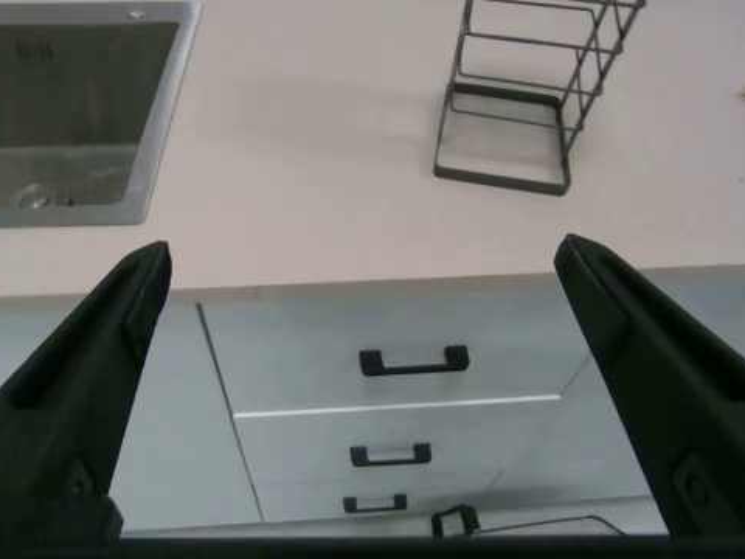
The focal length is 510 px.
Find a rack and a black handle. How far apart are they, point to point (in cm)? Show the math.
Rack: at (547, 93), depth: about 50.9 cm
Black handle: at (458, 356), depth: about 45.6 cm
Gap across the image: about 27.8 cm
Depth gap = 50.9 - 45.6 = 5.3 cm
Distance = sqrt(gap across the image^2 + depth gap^2) = sqrt(27.8^2 + 5.3^2) = 28.3 cm
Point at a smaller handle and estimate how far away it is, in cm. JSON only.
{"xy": [399, 505], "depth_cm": 79.9}
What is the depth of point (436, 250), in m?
0.368
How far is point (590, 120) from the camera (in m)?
0.498
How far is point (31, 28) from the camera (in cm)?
61.0
